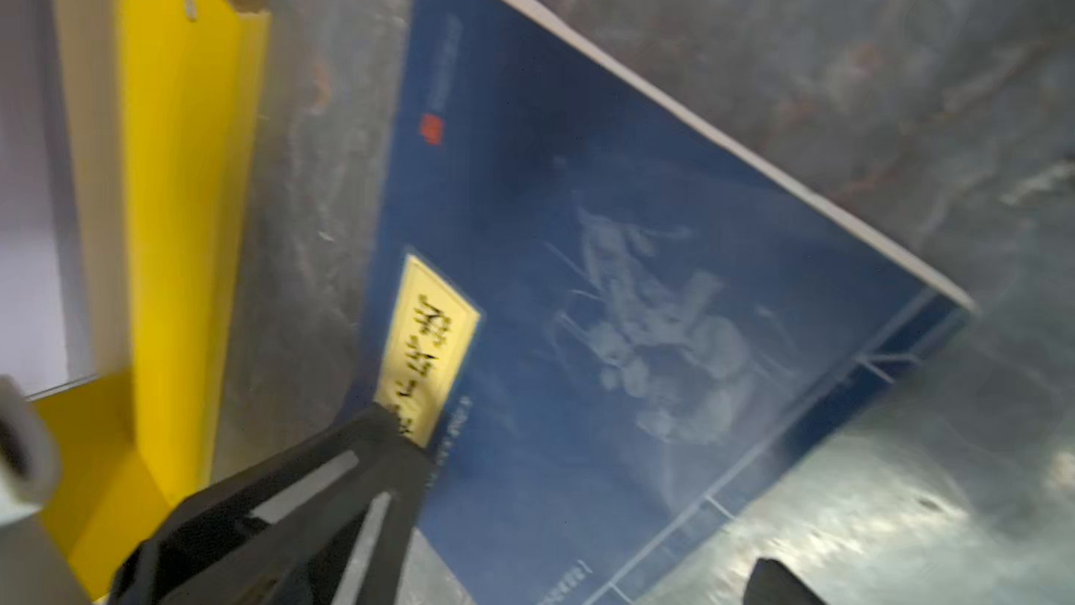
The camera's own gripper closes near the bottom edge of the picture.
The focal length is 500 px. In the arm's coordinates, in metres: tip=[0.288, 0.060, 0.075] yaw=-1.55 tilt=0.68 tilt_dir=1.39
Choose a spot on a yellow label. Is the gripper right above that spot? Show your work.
Yellow label: at (436, 320)
Where the gripper would land: (644, 445)
Gap right in the image ≈ -0.075 m
Gap up in the image ≈ 0.018 m
Image right, in the arm's axes = (cos(yaw), sin(yaw)) = (cos(-1.55), sin(-1.55)) = (0.021, -1.000)
Image up, in the arm's axes = (-sin(yaw), cos(yaw)) = (1.000, 0.021)
Move = gap right * image right + gap up * image up = -0.075 * (0.021, -1.000) + 0.018 * (1.000, 0.021) = (0.016, 0.075) m
New position = tip + move = (0.288, 0.060) + (0.016, 0.075) = (0.304, 0.135) m
Distance to move = sqrt(0.016^2 + 0.075^2) = 0.077 m
Lined up (within 0.02 m)? 0.077 >= 0.02, so no
